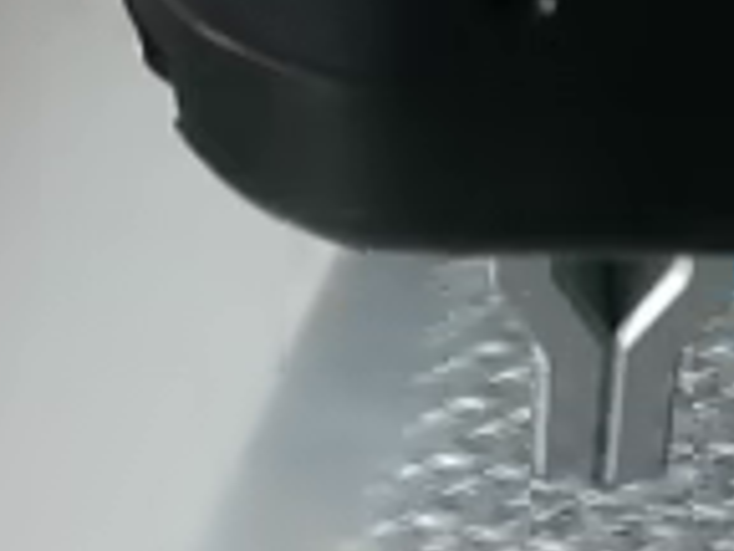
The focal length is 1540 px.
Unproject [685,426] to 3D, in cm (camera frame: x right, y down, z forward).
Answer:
(8.9, 4.2, 42.5)

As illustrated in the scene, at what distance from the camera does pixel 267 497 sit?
1.504 feet

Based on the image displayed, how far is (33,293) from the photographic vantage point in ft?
5.00

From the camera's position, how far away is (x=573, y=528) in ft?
1.37

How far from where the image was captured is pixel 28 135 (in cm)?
169.8

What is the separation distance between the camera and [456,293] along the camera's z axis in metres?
0.48

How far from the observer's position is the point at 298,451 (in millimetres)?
465

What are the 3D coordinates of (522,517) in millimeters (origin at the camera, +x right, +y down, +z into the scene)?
(43, 67, 424)

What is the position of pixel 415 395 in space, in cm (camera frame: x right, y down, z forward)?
(1.4, 3.6, 46.4)

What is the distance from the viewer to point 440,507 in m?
0.43

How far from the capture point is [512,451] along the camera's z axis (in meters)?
0.44

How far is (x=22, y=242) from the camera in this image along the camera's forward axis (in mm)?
1582
